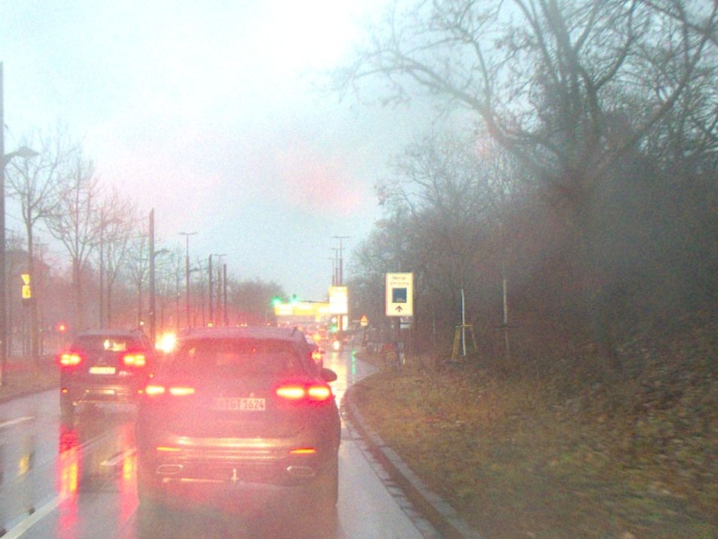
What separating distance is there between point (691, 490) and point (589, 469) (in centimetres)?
247

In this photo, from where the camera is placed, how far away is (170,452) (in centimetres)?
1082

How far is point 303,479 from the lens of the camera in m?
10.9

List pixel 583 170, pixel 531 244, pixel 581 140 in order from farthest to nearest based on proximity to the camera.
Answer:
pixel 531 244 → pixel 581 140 → pixel 583 170

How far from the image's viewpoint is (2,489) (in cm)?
4491

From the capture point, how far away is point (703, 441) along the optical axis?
13.8m

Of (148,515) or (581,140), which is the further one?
(581,140)

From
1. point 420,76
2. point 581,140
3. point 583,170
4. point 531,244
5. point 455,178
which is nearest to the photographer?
point 420,76

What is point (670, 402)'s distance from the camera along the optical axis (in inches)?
669

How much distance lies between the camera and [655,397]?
1729 cm

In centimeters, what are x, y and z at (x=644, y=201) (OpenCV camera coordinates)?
(592, -134, 2807)

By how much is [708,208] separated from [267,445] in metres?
14.7

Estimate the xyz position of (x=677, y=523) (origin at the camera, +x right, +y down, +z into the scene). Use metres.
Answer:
(2.25, 1.72, 9.44)

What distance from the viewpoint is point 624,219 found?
27728mm

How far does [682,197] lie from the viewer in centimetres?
2448

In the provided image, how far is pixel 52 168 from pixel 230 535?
30.6 m

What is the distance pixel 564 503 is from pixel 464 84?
10441 millimetres

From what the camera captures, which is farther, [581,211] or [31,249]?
[31,249]

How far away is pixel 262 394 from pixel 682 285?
14.4m

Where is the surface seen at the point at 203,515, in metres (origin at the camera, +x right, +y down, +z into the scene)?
(-1.30, 1.96, 10.77)

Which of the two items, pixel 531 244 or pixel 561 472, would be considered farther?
pixel 531 244

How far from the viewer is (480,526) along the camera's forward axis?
9.96 metres

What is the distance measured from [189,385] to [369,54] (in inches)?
418
